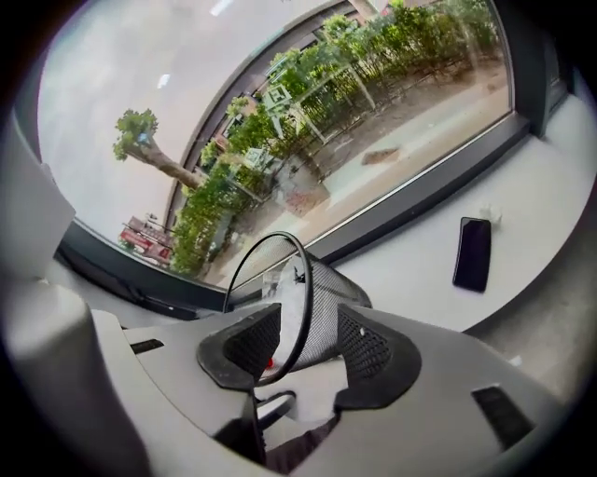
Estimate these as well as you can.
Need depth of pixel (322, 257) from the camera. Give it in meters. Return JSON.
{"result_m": 0.372}
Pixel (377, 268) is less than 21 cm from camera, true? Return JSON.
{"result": false}
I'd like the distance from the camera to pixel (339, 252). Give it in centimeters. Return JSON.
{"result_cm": 36.0}
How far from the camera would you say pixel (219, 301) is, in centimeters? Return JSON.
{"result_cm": 63.2}
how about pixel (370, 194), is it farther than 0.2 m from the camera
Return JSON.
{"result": true}
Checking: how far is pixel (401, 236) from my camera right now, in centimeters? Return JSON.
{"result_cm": 29.3}
